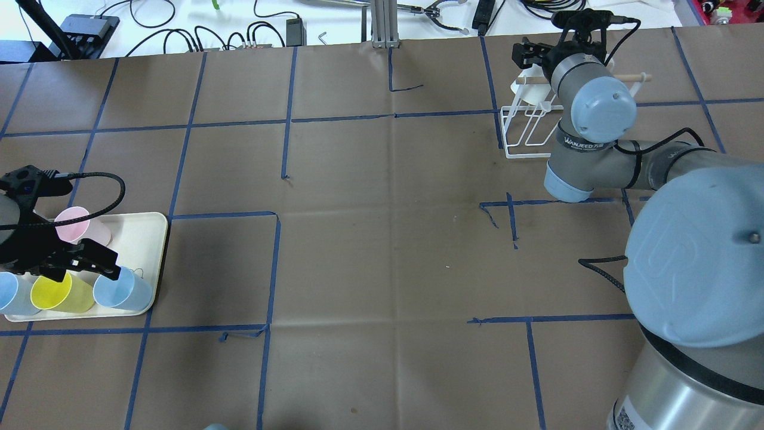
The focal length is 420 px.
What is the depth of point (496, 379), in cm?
73.9
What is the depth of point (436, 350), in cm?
76.4
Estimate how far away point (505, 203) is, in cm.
87.5
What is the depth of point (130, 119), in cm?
103.1
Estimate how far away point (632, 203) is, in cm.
86.3
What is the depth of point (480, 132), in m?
0.950
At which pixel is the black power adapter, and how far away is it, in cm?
(295, 31), 120.6 cm
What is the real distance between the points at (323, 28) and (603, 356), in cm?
109.2
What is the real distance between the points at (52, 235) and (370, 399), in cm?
54.1
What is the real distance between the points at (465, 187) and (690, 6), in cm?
90.2
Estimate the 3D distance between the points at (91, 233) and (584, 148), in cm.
90.7
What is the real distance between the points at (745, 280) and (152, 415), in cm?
86.0
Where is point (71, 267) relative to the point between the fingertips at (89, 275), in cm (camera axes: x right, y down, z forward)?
2.5, -2.0, -7.2
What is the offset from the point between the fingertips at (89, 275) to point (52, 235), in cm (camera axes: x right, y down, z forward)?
2.5, -6.7, -10.4
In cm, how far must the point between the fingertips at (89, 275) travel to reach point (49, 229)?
13.3
